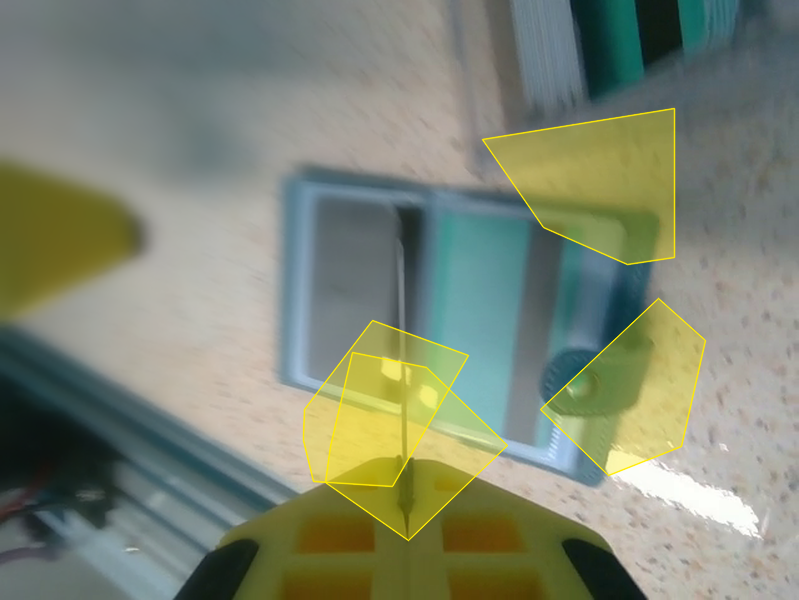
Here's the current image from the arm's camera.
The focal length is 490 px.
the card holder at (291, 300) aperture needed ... 10.2 centimetres
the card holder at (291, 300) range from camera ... 23.6 centimetres
